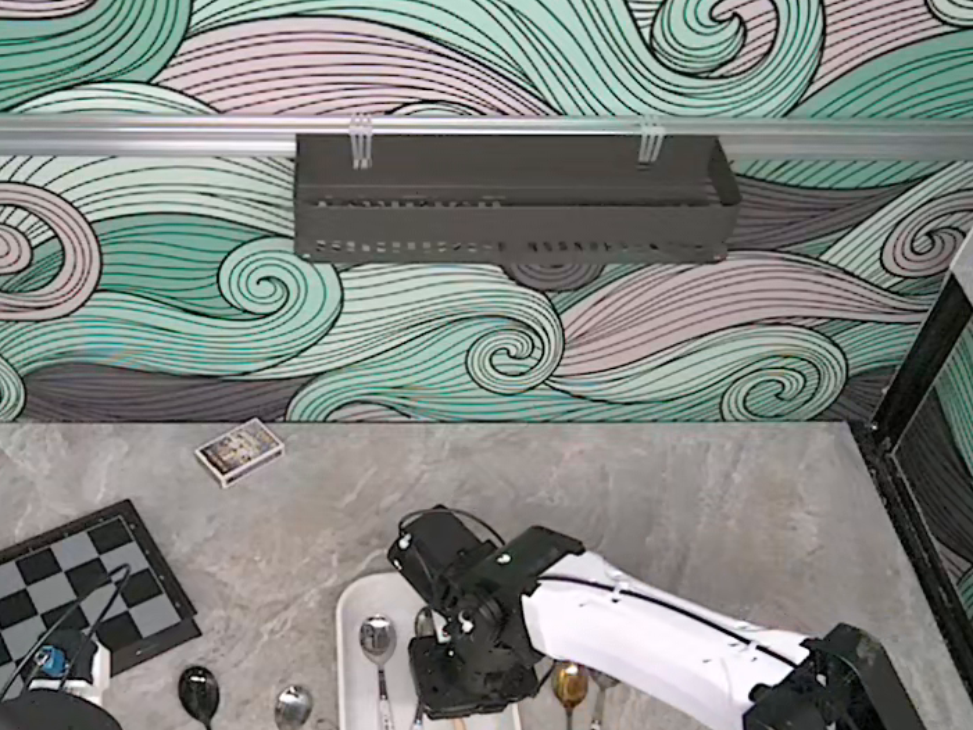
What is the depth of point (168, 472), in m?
1.19
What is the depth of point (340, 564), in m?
1.11
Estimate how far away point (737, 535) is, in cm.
114.3
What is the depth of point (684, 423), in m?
1.27
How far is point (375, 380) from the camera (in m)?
1.22
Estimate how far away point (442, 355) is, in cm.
121.1
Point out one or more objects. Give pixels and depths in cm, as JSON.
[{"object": "small card box", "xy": [235, 453], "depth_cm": 119.1}]
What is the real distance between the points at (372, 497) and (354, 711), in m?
0.28
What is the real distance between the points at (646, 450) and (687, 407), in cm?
9.1
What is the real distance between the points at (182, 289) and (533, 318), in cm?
40.4
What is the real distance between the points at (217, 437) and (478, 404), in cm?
32.5
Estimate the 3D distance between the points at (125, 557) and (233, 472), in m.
0.18
